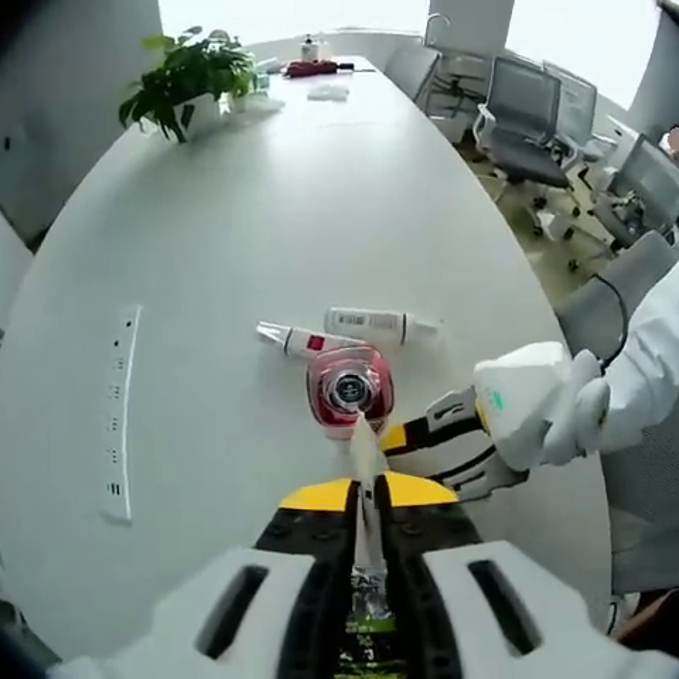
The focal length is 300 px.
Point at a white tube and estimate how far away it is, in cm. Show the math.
Location: (385, 328)
Edges: (324, 323), (437, 333)
Apparent size = sqrt((437 - 324)^2 + (333 - 323)^2) = 113 px
Physical size ≈ 11.8 cm
Depth = focal length * physical size / apparent size = 300 * 11.8 / 113 = 31.3 cm
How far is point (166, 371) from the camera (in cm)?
29.9
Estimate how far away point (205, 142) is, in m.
0.557
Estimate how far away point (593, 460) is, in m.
0.264
